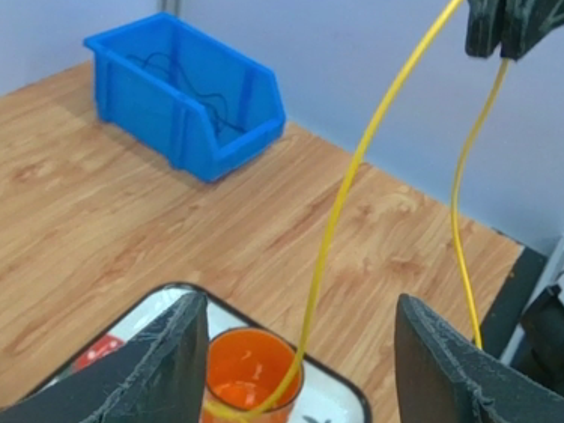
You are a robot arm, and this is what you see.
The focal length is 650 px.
- the blue bin measured length: 10.6 inches.
- the orange cup at pixel (247, 357) to the blue bin at pixel (226, 113) straight line: 18.2 inches.
- shallower of the orange cup and the blue bin: The orange cup.
